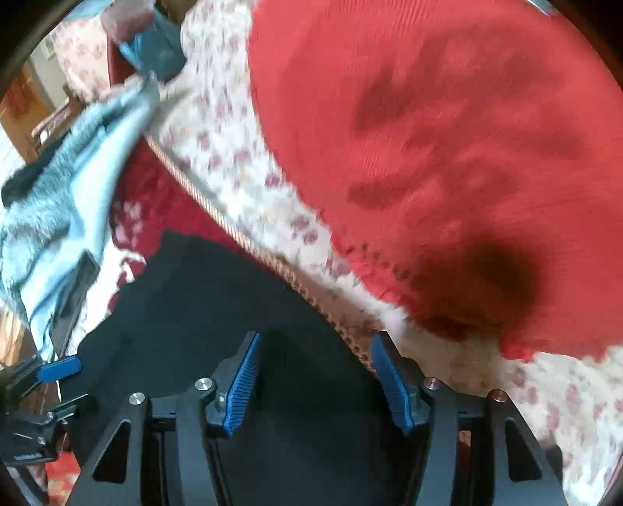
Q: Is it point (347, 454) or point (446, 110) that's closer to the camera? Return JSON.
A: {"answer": "point (446, 110)"}
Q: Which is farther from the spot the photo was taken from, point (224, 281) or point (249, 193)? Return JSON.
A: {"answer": "point (249, 193)"}
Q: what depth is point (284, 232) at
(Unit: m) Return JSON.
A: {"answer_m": 0.238}
